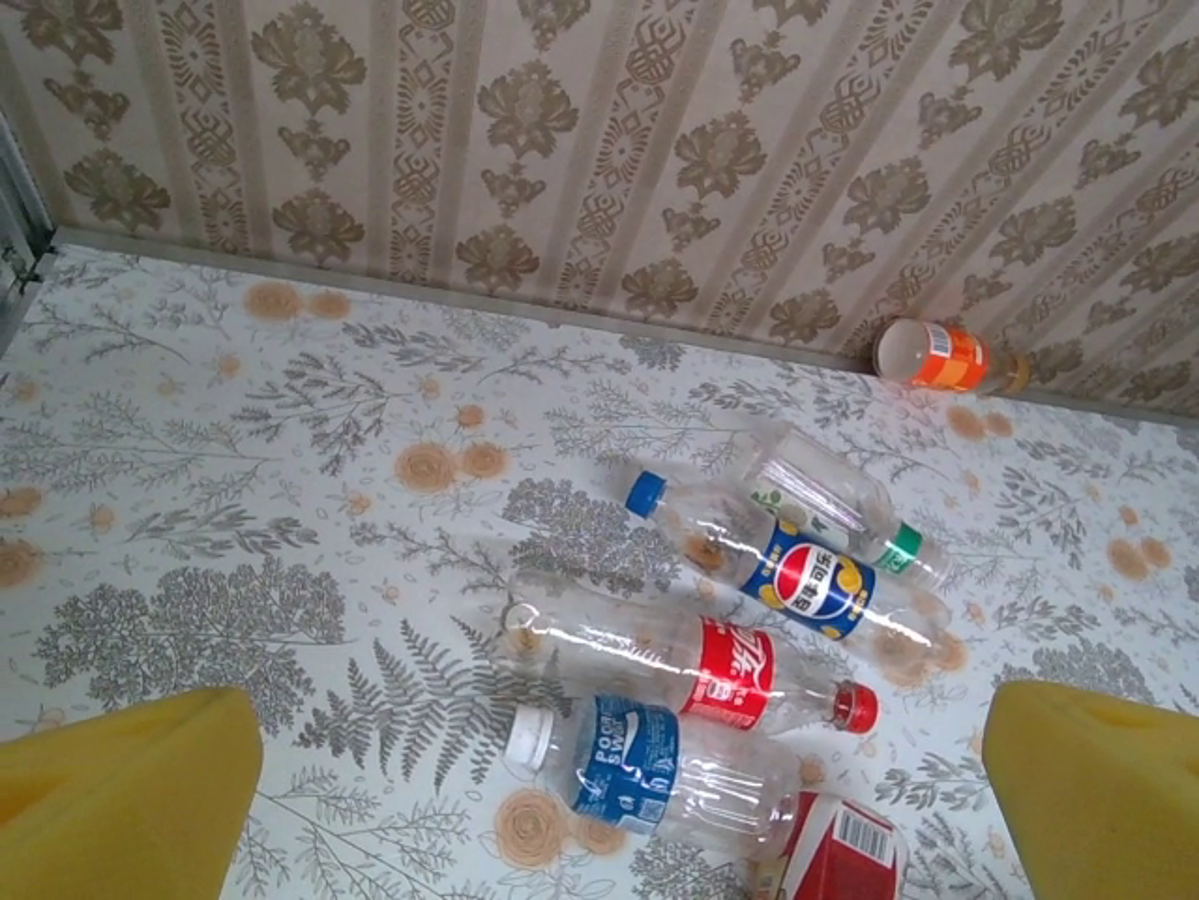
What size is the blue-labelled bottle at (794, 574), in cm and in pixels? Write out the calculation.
Physical size ≈ 23.8 cm
Opposite edges: (634, 484), (938, 655)
Size in pixels = √((938 − 634)² + (655 − 484)²) = 349 px
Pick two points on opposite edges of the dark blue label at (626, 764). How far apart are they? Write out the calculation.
Physical size ≈ 4.7 cm
Opposite edges: (588, 756), (674, 774)
Size in pixels = √((674 − 588)² + (774 − 756)²) = 88 px
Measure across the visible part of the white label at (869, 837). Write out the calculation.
Physical size ≈ 3.3 cm
Opposite edges: (838, 821), (892, 850)
Size in pixels = √((892 − 838)² + (850 − 821)²) = 61 px
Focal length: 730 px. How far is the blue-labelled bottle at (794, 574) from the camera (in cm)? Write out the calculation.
Distance = focal length × physical size / size in pixels = 730 × 23.8 / 349 = 49.8 cm
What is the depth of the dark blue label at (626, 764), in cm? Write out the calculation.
Distance = focal length × physical size / size in pixels = 730 × 4.7 / 88 = 39.0 cm
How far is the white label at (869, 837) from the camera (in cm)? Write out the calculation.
Distance = focal length × physical size / size in pixels = 730 × 3.3 / 61 = 39.5 cm
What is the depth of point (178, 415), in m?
0.480
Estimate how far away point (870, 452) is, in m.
0.633
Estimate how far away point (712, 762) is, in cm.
39.7
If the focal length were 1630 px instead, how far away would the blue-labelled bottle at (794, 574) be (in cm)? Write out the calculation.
Distance = focal length × physical size / size in pixels = 1630 × 23.8 / 349 = 111.2 cm
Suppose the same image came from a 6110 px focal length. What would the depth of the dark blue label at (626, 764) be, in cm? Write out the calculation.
Distance = focal length × physical size / size in pixels = 6110 × 4.7 / 88 = 326.3 cm
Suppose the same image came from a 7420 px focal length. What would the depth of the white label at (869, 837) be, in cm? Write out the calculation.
Distance = focal length × physical size / size in pixels = 7420 × 3.3 / 61 = 401.4 cm
